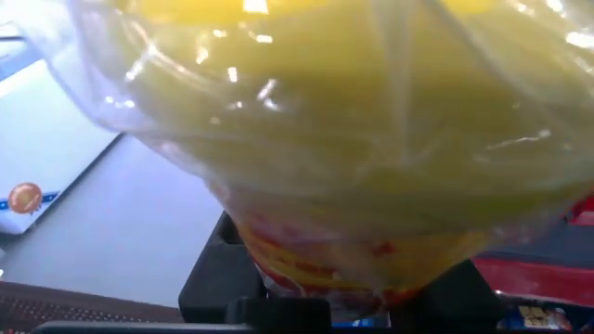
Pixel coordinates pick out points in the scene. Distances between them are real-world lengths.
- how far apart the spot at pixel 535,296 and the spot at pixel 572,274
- approx. 0.042 m
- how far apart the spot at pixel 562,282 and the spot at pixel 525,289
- approx. 0.036 m
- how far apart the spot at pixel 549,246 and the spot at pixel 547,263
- approx. 0.024 m
